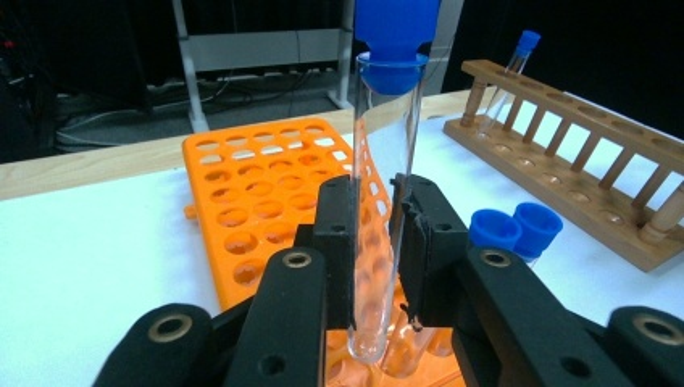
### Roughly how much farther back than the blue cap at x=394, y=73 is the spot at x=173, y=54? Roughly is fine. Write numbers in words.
One hundred eighty-three centimetres.

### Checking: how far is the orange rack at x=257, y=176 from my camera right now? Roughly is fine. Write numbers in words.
Twenty-five centimetres.

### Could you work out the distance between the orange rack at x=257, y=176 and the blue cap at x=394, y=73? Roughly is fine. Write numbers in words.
Twenty centimetres.

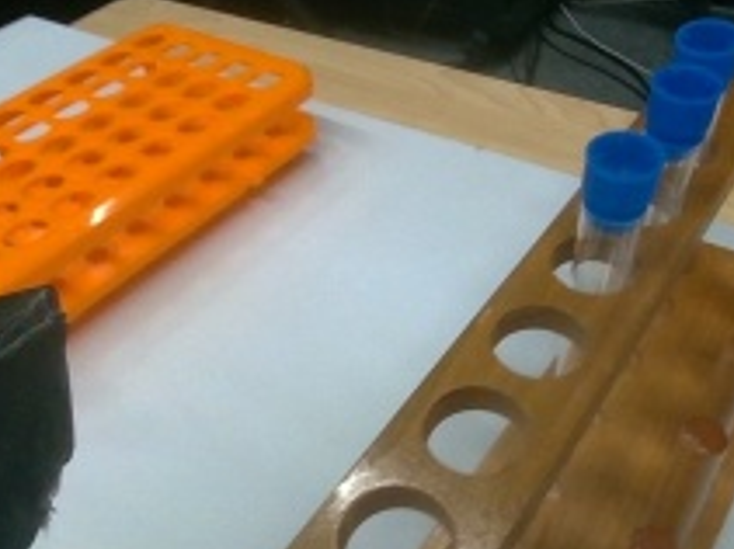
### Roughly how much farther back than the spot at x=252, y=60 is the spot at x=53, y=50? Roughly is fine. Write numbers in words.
Fifteen centimetres.

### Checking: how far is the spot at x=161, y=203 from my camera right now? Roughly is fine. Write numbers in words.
Thirty-four centimetres.

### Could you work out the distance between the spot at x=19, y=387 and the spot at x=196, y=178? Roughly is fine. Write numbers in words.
Twenty-nine centimetres.

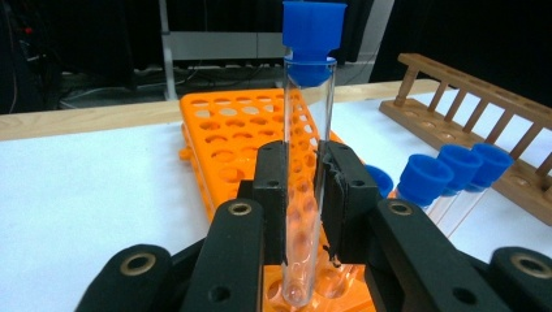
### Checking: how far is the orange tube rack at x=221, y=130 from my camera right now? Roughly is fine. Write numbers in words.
Twenty-four centimetres.

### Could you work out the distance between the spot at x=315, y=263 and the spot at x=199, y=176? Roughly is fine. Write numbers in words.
Fifteen centimetres.

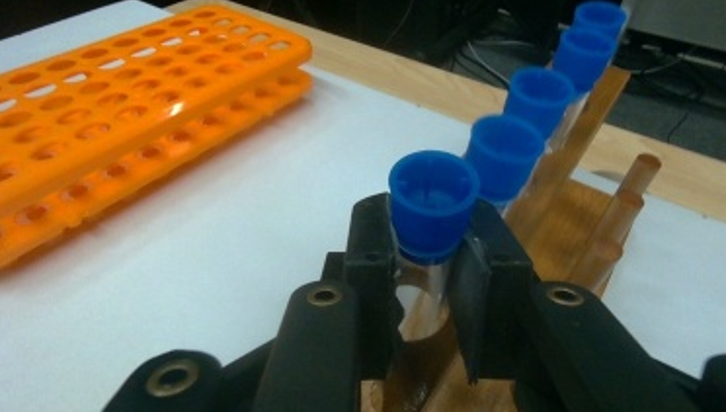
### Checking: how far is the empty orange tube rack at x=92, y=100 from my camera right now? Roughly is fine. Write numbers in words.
Twenty-six centimetres.

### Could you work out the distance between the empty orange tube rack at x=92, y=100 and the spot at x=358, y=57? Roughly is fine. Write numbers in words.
Twenty-five centimetres.

